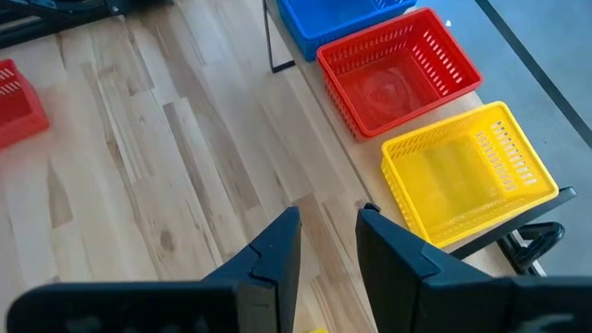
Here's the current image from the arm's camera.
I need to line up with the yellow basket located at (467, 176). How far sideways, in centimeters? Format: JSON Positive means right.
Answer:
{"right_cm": 18.5}
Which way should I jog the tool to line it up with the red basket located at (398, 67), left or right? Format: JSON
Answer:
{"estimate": "right"}
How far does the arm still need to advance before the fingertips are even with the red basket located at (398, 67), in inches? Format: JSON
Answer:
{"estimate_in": 12.7}
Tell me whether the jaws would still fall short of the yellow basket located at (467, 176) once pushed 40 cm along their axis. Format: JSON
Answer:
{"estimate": false}
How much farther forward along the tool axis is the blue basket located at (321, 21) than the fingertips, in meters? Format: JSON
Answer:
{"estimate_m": 0.362}
